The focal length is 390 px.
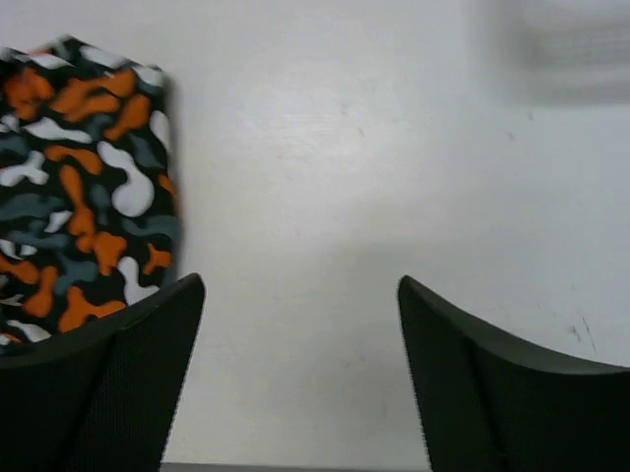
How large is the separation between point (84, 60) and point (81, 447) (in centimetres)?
38.8

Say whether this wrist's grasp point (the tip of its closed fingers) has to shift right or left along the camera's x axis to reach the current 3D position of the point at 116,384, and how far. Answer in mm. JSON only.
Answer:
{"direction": "left", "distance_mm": 39}

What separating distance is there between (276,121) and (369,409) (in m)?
0.275

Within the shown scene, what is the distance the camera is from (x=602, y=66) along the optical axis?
30.9 cm

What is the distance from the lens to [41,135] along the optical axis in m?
0.354

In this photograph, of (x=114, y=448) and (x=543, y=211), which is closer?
(x=114, y=448)

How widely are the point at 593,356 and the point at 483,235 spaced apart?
13.9 centimetres

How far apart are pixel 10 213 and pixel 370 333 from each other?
0.355m

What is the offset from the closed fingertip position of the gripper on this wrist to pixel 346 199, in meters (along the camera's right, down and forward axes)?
(0.033, -0.054, 0.192)

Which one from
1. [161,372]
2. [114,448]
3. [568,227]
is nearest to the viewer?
[114,448]

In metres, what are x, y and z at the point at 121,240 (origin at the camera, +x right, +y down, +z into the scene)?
(-0.175, -0.001, 0.347)

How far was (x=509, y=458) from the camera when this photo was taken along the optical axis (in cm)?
7.1

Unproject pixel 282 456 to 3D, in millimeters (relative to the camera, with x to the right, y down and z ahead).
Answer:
(-32, 206, 366)

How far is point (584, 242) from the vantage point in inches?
12.59

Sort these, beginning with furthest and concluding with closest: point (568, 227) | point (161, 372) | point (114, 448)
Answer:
point (568, 227) > point (161, 372) > point (114, 448)

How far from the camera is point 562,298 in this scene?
325mm

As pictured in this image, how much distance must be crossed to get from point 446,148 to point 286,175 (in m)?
0.140

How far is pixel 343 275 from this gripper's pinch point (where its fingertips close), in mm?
200

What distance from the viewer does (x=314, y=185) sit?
34.3 cm

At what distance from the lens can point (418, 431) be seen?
1.142 ft

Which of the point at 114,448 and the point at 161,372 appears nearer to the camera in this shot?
the point at 114,448

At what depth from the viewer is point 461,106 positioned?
12.77 inches

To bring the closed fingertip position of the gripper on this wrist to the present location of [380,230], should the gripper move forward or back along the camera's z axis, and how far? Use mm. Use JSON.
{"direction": "forward", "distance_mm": 190}

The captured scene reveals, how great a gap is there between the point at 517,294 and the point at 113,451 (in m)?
0.327

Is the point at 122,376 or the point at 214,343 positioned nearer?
the point at 122,376

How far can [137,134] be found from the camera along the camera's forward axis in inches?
13.49

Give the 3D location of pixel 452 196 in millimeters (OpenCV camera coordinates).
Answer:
(118, -39, 330)
